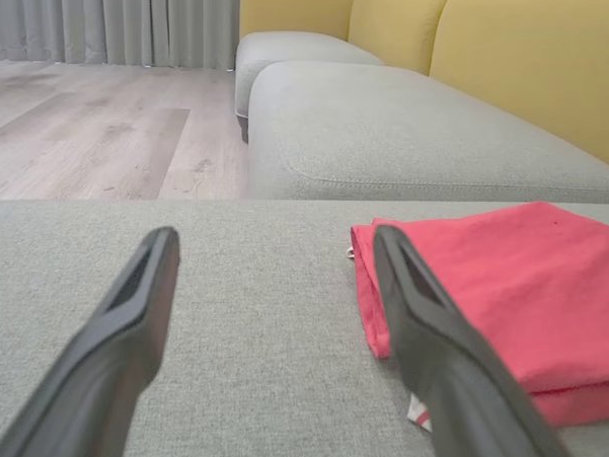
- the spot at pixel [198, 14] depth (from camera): 3.35 m
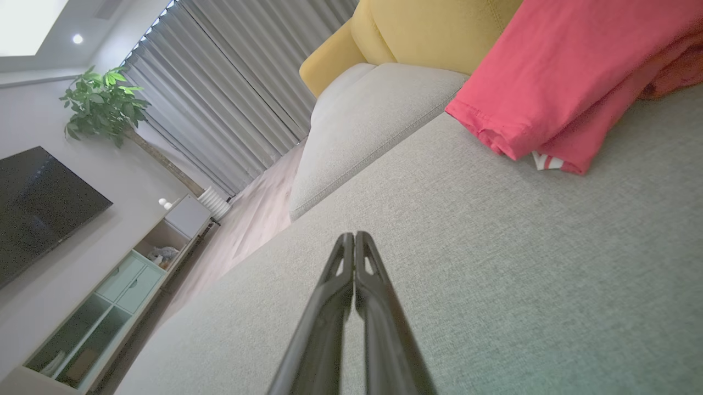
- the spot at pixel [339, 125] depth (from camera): 0.84 m
